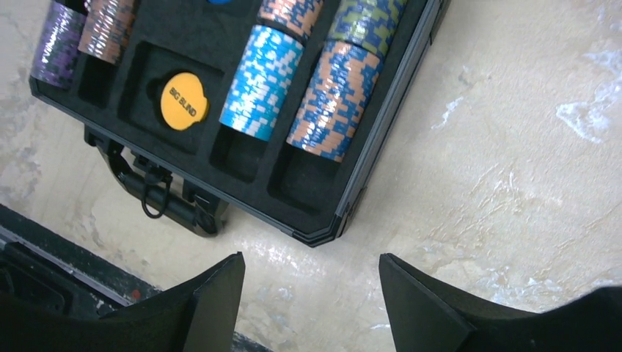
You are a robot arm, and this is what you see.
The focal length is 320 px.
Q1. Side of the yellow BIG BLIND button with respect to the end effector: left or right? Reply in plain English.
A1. With respect to the fingers, the yellow BIG BLIND button is located on the left.

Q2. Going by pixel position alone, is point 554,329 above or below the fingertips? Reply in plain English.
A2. In the 2D image, point 554,329 is below the fingertips.

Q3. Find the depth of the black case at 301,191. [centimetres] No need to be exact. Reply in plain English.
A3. The depth of the black case at 301,191 is 24 cm.

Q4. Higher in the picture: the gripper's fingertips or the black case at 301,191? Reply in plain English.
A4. The black case at 301,191 is higher in the picture.

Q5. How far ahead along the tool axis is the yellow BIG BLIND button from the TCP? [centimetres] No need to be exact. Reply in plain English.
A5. The gripper's remaining advance to be level with the yellow BIG BLIND button is 16 cm.

